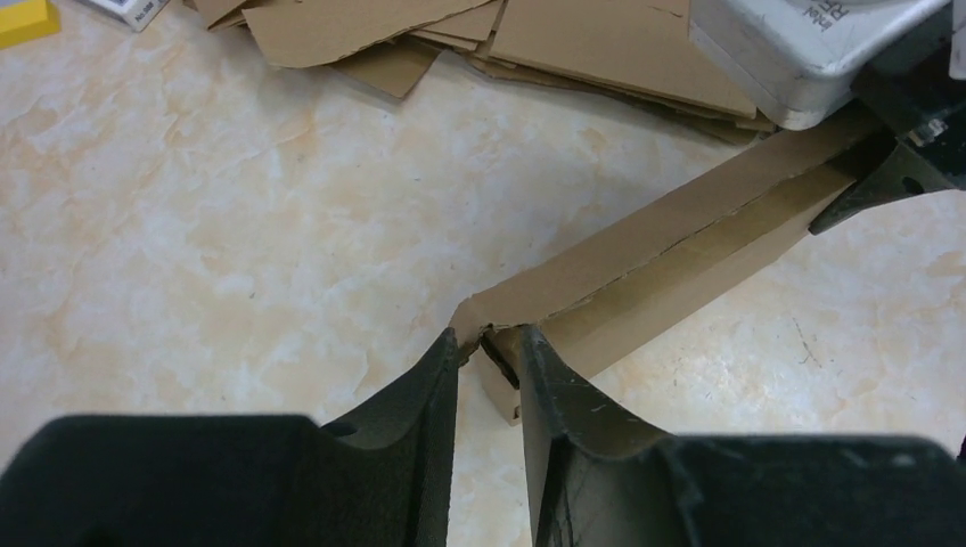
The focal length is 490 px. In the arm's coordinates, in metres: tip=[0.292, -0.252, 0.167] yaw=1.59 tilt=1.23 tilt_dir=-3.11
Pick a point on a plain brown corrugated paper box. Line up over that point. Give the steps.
Plain brown corrugated paper box: at (638, 276)
Where the gripper would land: (492, 344)
Gap right in the picture ≈ 0.049 m
Gap up in the picture ≈ 0.024 m
Picture right, in the arm's axes = (cos(yaw), sin(yaw)) = (cos(1.59), sin(1.59)) = (-0.019, 1.000)
Picture up, in the arm's axes = (-sin(yaw), cos(yaw)) = (-1.000, -0.019)
Move = gap right × picture right + gap up × picture up = 0.049 × (-0.019, 1.000) + 0.024 × (-1.000, -0.019) = (-0.025, 0.049) m
Goal = tip + move = (0.292, -0.252) + (-0.025, 0.049) = (0.267, -0.203) m
Length of the move = √((-0.025)² + 0.049²) = 0.055 m
Lined up already (within 0.02 m)? 0.055 ≥ 0.02, so no
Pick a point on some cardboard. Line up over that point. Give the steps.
Cardboard: at (612, 42)
Where the gripper would land: (492, 344)
Gap right in the picture ≈ 0.076 m
Gap up in the picture ≈ 0.227 m
Picture right, in the arm's axes = (cos(yaw), sin(yaw)) = (cos(1.59), sin(1.59)) = (-0.019, 1.000)
Picture up, in the arm's axes = (-sin(yaw), cos(yaw)) = (-1.000, -0.019)
Move = gap right × picture right + gap up × picture up = 0.076 × (-0.019, 1.000) + 0.227 × (-1.000, -0.019) = (-0.228, 0.072) m
Goal = tip + move = (0.292, -0.252) + (-0.228, 0.072) = (0.064, -0.180) m
Length of the move = √((-0.228)² + 0.072²) = 0.239 m
Lined up already (within 0.02 m)? 0.239 ≥ 0.02, so no
